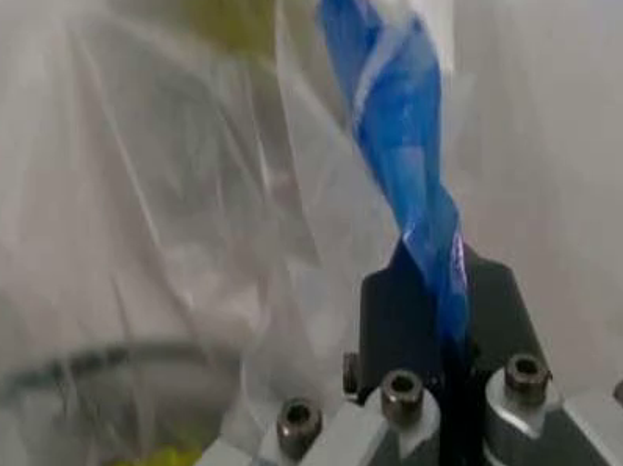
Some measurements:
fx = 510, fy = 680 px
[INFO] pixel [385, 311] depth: 10.8 cm
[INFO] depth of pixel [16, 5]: 46.0 cm
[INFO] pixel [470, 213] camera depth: 44.0 cm
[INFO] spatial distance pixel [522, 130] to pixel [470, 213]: 7.0 cm
